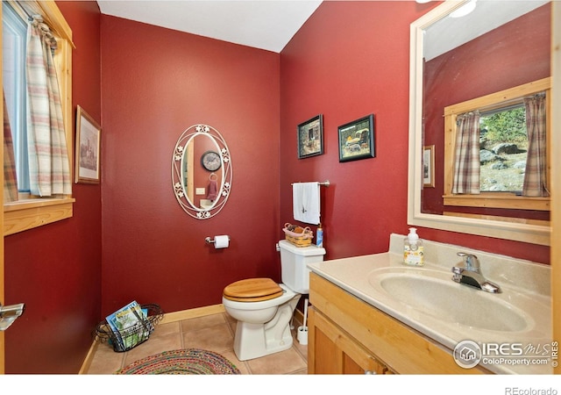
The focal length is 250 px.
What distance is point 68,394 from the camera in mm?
606

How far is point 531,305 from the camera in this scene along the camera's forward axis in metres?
0.76

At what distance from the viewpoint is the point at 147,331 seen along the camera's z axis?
6.44 feet

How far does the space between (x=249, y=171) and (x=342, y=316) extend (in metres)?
1.80

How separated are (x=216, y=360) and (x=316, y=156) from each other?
1.65 meters

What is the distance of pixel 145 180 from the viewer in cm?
215

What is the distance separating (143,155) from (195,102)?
672 millimetres

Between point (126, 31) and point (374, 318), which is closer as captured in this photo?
point (374, 318)

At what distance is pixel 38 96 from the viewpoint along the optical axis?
1.07 metres

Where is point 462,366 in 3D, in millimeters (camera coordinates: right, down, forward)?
(428, 397, 586)

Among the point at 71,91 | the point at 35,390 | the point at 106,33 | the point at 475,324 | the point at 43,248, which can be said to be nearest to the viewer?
the point at 35,390

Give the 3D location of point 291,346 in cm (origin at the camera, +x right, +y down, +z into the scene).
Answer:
(8, 112, 188)

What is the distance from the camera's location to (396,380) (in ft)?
2.01

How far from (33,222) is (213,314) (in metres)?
1.75

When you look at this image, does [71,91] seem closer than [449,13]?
No

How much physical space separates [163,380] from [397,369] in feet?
2.12

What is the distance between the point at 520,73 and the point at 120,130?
8.16ft

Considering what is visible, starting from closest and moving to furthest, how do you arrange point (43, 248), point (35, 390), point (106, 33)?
point (35, 390) < point (43, 248) < point (106, 33)

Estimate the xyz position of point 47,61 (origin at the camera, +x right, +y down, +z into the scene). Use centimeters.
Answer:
(-108, -63, 116)

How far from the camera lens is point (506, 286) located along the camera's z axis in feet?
2.92

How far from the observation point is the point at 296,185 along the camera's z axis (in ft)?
6.78

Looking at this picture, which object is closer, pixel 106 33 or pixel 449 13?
pixel 449 13

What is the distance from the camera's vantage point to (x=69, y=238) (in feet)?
4.52
